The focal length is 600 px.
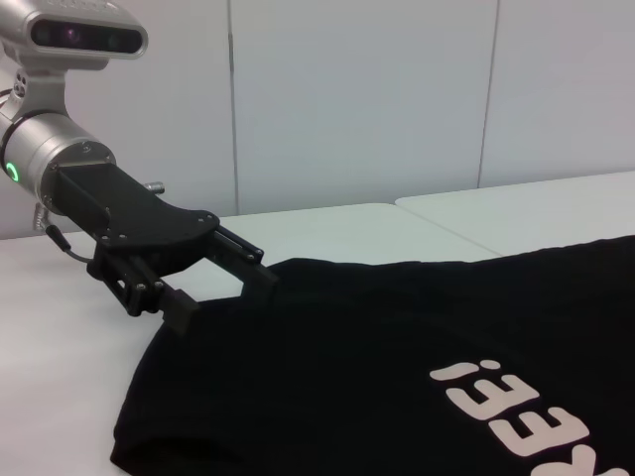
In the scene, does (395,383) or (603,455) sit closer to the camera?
(603,455)

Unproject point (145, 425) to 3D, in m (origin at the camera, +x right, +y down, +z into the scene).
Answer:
(-0.104, 0.109, 0.352)

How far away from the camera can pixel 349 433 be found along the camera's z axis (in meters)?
0.35

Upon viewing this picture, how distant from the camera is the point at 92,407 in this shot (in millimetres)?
390

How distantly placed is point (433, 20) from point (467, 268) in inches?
16.73

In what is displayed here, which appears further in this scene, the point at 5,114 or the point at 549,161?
the point at 549,161

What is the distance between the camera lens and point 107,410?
0.39 meters

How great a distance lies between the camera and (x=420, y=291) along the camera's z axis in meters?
0.55

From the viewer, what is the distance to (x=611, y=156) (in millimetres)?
1048

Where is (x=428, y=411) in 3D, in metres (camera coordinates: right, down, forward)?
(0.065, 0.107, 0.377)

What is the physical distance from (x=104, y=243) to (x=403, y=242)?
0.40m

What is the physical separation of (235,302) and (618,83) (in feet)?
2.65

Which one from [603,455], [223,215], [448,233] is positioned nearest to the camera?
[603,455]

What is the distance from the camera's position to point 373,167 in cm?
90.7

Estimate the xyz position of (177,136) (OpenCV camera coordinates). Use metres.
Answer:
(-0.194, -0.136, 0.798)

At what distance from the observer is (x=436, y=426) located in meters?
0.36

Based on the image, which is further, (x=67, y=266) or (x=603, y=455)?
(x=67, y=266)

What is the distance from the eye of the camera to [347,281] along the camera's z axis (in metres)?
0.56

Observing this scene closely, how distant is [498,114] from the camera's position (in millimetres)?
947

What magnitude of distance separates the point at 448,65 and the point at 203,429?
0.70m

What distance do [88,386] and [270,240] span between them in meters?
0.32

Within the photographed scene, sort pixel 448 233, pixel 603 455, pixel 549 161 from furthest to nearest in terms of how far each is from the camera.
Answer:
pixel 549 161 > pixel 448 233 > pixel 603 455

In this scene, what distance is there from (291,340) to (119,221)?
5.99 inches
